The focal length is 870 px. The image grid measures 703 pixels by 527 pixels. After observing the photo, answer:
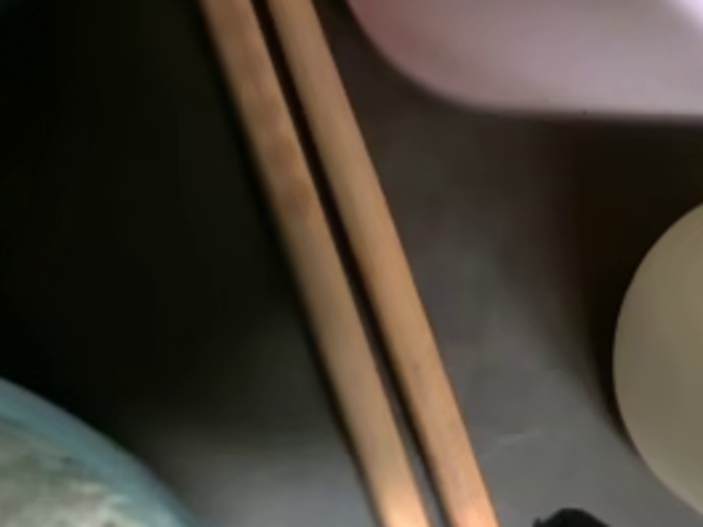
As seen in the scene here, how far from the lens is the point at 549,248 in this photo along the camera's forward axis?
14.9 centimetres

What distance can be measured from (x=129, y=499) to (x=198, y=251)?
0.040m

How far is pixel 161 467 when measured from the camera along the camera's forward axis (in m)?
0.134

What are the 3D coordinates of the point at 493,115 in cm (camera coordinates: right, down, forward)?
(2.3, -2.4, 14.5)

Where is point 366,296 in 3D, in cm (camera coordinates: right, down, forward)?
(0.2, 0.5, 14.1)

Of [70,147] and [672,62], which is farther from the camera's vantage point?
[70,147]

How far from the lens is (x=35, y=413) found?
127mm

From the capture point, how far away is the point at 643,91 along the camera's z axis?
0.091 m

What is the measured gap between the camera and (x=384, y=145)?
14.0 centimetres

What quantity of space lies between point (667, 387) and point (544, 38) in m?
0.067

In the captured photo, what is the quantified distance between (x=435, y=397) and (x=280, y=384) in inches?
1.00

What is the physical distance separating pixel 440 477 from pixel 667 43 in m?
0.091

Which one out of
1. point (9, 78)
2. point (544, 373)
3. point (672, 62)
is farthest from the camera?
point (544, 373)

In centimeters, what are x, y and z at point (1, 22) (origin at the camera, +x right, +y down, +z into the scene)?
(-5.2, -3.6, 12.3)

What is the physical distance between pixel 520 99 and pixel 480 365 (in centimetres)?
4.6

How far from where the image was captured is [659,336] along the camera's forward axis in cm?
13.6

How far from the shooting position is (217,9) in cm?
13.0

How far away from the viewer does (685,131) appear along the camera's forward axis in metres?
0.155

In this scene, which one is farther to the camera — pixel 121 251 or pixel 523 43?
pixel 121 251

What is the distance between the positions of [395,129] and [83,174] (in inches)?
1.96

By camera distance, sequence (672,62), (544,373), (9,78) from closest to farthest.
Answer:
(672,62) → (9,78) → (544,373)

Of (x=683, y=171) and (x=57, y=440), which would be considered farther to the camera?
(x=683, y=171)

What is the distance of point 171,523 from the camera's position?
13.3 cm
